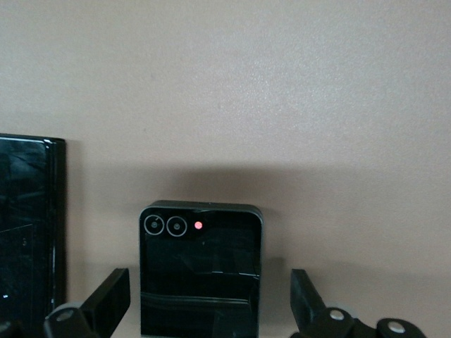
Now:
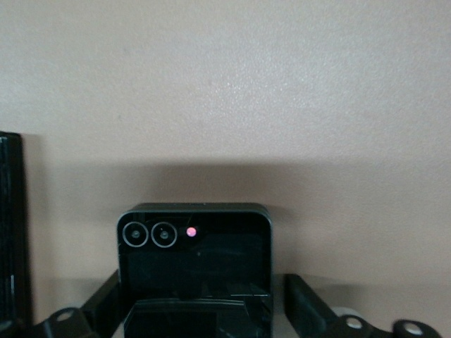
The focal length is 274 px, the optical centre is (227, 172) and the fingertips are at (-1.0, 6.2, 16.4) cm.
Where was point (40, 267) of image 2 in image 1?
[75, 249]
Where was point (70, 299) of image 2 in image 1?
[97, 277]
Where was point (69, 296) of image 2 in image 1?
[96, 274]
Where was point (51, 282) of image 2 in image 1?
[83, 262]
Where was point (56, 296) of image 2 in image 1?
[86, 273]
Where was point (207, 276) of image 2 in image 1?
[209, 261]
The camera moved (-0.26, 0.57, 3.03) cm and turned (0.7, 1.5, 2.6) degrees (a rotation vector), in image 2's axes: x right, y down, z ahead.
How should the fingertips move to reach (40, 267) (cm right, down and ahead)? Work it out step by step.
Same point in image 1: (75, 249)
Lens distortion: small
Corrected for the turn = (75, 249) rotated by (-0.7, -1.5, -2.6) degrees = (69, 261)
Parallax in x = 69 - 40 = 29 px
Pixels from centre = 69 - 227 = -158 px
Depth = (focal length * move right - pixels from centre * move ahead) / parallax = (274 * (-0.26) - (-158) * 3.03) / 29 = (-71.24 - (-478.74)) / 29 = 407.5 / 29 = 14.1 cm
Right of the camera: about -9.8 cm
Down from the camera: about 5.0 cm
From the fingertips = (right, down, depth) - fingertips = (-9.8, 5.0, 14.1) - (-1.0, 6.2, 16.4) = (-8.8, -1.2, -2.3) cm
Between the fingers? no
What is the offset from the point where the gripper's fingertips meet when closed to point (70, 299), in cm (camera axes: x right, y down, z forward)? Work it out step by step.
Same point in image 1: (97, 277)
Lens distortion: small
Corrected for the turn = (97, 277) rotated by (-0.7, -1.5, -2.6) degrees = (93, 288)
Parallax in x = 93 - 70 = 23 px
Pixels from centre = 93 - 227 = -134 px
Depth = (focal length * move right - pixels from centre * move ahead) / parallax = (274 * (-0.26) - (-134) * 3.03) / 23 = (-71.24 - (-406.02)) / 23 = 334.78 / 23 = 14.6 cm
Right of the camera: about -8.5 cm
Down from the camera: about 6.9 cm
From the fingertips = (right, down, depth) - fingertips = (-8.5, 6.9, 14.6) - (-1.0, 6.2, 16.4) = (-7.5, 0.7, -1.8) cm
Between the fingers? no
